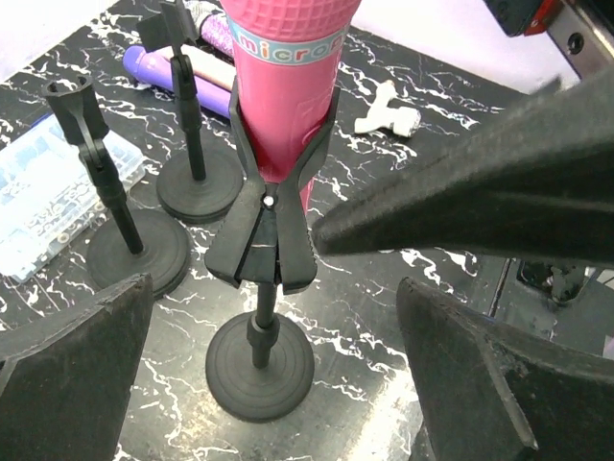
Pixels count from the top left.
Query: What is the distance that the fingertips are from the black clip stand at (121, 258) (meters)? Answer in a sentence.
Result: From the end effector fingertips to the black clip stand at (121, 258) it is 0.354 meters.
